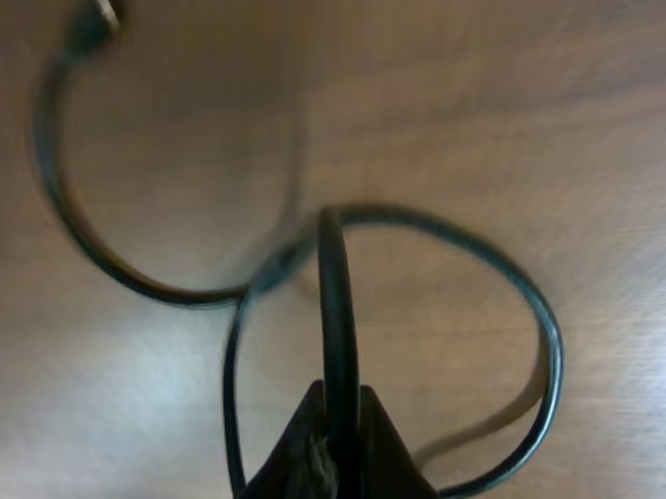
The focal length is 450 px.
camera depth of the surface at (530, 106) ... 6 in
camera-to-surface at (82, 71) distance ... 8 in
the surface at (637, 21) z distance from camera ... 5 in
